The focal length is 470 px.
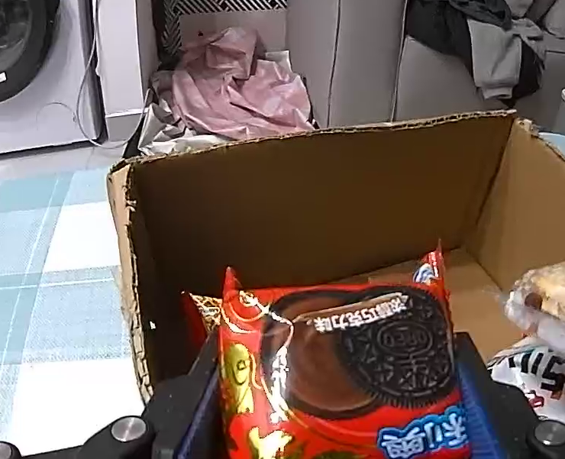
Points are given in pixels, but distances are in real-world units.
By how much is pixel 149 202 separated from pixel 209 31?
77.80 inches

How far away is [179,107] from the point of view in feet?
5.57

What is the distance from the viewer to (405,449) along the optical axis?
95 mm

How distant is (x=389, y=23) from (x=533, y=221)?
1.21 metres

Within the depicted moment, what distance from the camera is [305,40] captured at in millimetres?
1679

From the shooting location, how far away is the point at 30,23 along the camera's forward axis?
128.0 centimetres

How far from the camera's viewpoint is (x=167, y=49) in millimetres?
1994

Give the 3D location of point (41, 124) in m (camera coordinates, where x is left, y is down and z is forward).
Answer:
(0.897, -0.376, 1.541)

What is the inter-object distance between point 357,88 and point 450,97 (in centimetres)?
31.1

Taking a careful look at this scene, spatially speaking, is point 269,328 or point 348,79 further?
point 348,79

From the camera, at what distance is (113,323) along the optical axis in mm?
303

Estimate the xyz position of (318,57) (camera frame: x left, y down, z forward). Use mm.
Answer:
(-113, -593, 1546)

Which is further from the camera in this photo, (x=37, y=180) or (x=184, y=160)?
(x=37, y=180)

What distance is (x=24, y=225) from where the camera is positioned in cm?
38.7

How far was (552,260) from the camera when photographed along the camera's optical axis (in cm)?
24.6

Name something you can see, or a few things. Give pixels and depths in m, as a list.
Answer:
- black-and-white packet (529, 374): 0.176 m
- open cardboard box (323, 191): 0.263 m
- red cookie packet (338, 397): 0.099 m

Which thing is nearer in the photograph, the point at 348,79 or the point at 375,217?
the point at 375,217

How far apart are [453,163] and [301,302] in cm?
20.2
